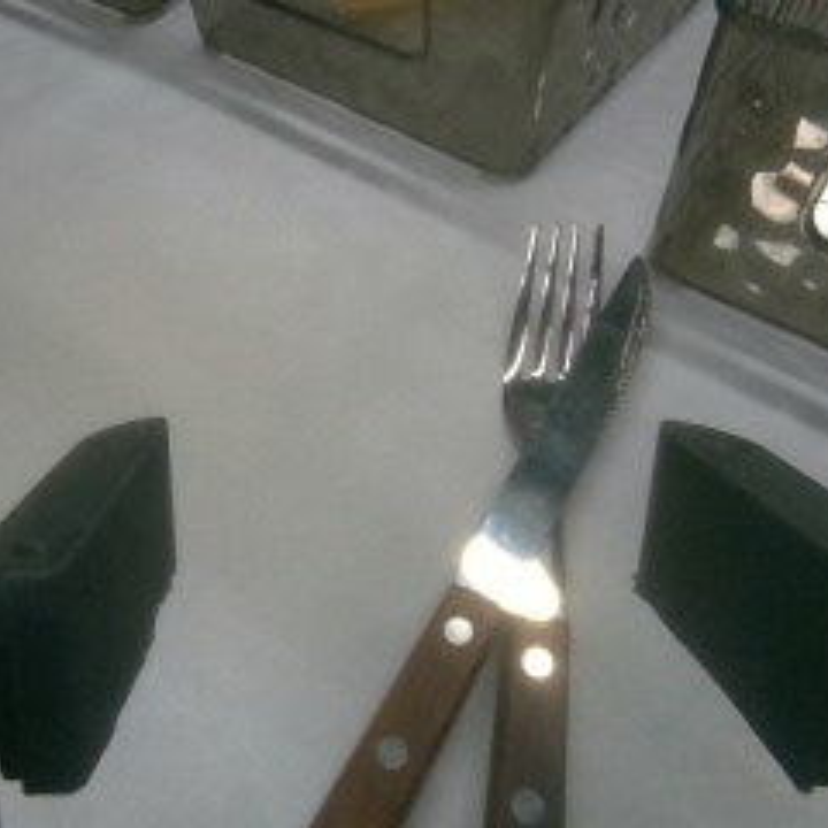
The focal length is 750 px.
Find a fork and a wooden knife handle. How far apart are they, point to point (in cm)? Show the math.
Fork: at (557, 312), depth: about 21.0 cm
Wooden knife handle: at (381, 784), depth: about 14.2 cm
Offset in the image plane: about 11.2 cm
Depth offset = 21.0 - 14.2 = 6.8 cm
Distance = sqrt(offset in the image plane^2 + depth offset^2) = sqrt(11.2^2 + 6.8^2) = 13.1 cm
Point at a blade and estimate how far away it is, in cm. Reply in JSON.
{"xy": [501, 567], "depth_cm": 16.5}
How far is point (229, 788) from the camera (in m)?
0.15
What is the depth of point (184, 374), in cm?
21.2
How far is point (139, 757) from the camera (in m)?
0.16
